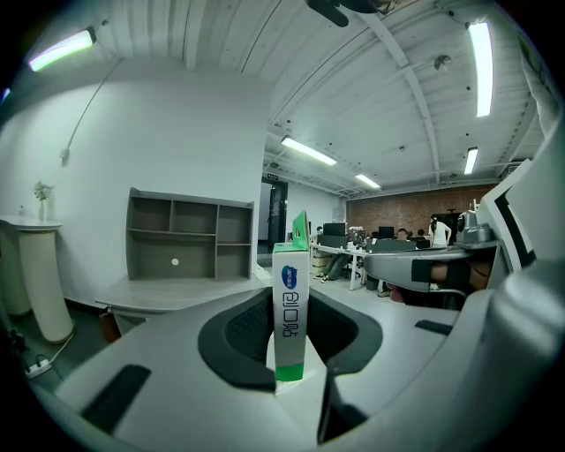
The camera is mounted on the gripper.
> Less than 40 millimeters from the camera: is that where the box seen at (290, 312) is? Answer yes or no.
No.
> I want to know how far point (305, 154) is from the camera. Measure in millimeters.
From the lens, point (305, 154) is about 2881 millimeters away.
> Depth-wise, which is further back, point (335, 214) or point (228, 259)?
Of point (335, 214) and point (228, 259), the camera is farther from point (335, 214).
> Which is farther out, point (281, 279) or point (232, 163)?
Comparing how far point (281, 279) and point (232, 163) are from the camera, the farther is point (232, 163).
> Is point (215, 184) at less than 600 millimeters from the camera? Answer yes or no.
No.
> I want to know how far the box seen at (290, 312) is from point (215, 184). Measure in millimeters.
A straight line from the box seen at (290, 312) to point (215, 184) would be 1076 millimeters long.
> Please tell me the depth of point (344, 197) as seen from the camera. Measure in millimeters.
In this image, the depth of point (344, 197) is roughly 5653 millimeters.
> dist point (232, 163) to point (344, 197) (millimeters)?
A straight line from point (232, 163) to point (344, 197) would be 5705 millimeters long.
